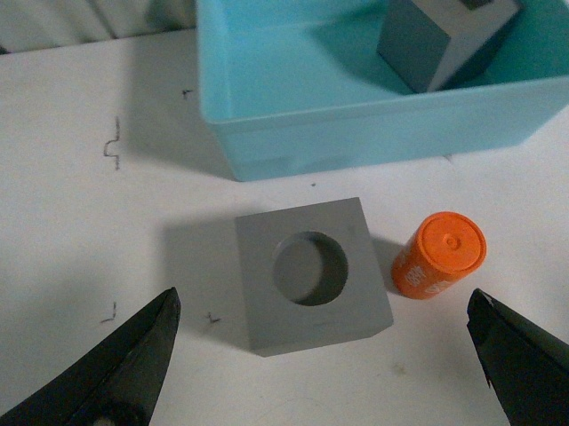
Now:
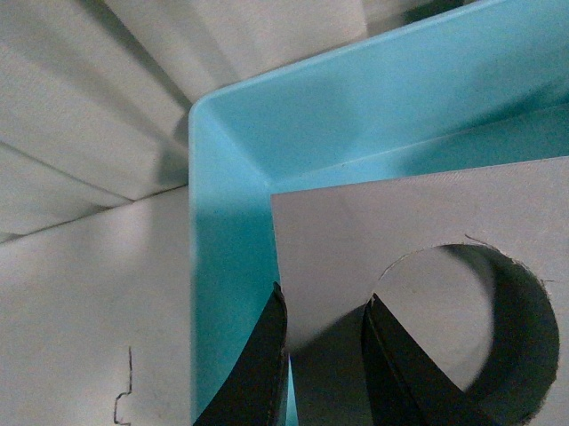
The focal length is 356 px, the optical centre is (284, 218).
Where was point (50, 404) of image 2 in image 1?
[48, 149]
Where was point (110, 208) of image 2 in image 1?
[96, 41]
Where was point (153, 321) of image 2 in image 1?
[136, 103]
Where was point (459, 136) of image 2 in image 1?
[342, 19]
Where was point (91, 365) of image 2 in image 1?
[83, 127]
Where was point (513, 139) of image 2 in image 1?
[369, 24]
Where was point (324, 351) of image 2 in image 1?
moved
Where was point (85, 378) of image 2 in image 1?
[79, 134]
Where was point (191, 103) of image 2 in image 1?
out of view
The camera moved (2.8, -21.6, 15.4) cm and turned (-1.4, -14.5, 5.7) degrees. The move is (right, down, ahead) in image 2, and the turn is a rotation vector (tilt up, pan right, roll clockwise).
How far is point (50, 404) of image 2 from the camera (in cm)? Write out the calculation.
Match in image 1: (48, 149)
Lens distortion: small
With the camera's turn undone = (48, 149) rotated by (1.4, 14.5, -5.7) degrees = (155, 166)
Shift in y = 166 − 404 = -238 px
Pixels from centre = 166 − 218 = -52 px
Depth = (focal length × move down − pixels from centre × move ahead) ÷ shift = (356 × (-21.6) − (-52) × 15.4) ÷ (-238) = (-7689.6 − (-800.8)) ÷ (-238) = -6888.8 ÷ (-238) = 28.9 cm
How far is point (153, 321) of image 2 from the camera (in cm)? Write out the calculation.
Match in image 1: (136, 103)
Lens distortion: small
With the camera's turn undone = (136, 103) rotated by (1.4, 14.5, -5.7) degrees = (223, 112)
Shift in y = 112 − 321 = -209 px
Pixels from centre = 112 − 218 = -106 px
Depth = (focal length × move down − pixels from centre × move ahead) ÷ shift = (356 × (-21.6) − (-106) × 15.4) ÷ (-209) = (-7689.6 − (-1632.4)) ÷ (-209) = -6057.2 ÷ (-209) = 29.0 cm
